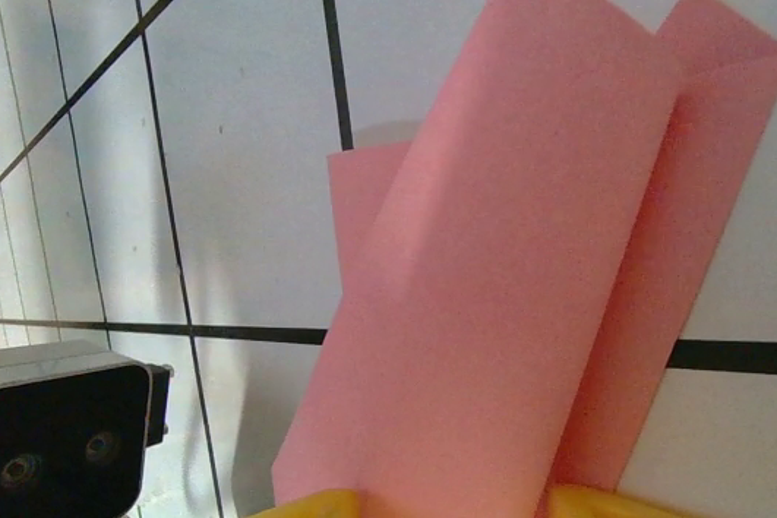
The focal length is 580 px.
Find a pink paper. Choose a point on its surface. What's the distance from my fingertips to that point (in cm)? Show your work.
Where the fingertips would meet: at (449, 517), depth ≈ 9.3 cm
Pink paper: at (448, 370), depth ≈ 8.1 cm
Ahead = object depth − fingertip depth = 8.1 − 9.3 = -1.2 cm
Right of the fingertips ≈ 0.0 cm
Down from the fingertips ≈ -2.5 cm
Distance = √(ahead² + right² + down²) = √((-1.2)² + 0.0² + (-2.5)²) = 2.8 cm
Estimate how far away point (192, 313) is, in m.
0.192
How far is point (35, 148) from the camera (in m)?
0.311
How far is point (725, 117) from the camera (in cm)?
6.8
